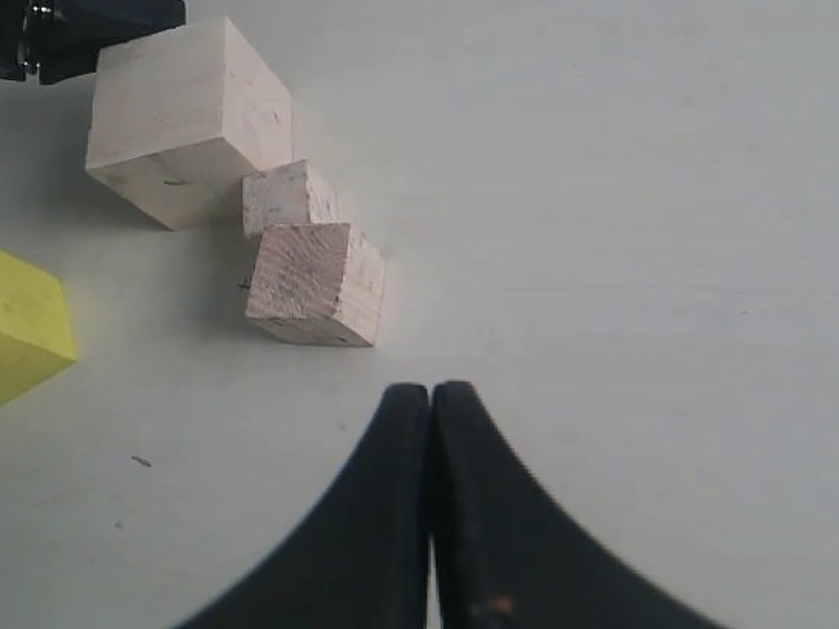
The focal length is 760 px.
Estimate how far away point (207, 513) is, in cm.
38.6
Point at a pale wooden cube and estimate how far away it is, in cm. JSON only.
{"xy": [192, 110], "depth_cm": 38.7}
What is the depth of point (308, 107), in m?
0.473
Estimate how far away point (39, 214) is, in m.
0.506
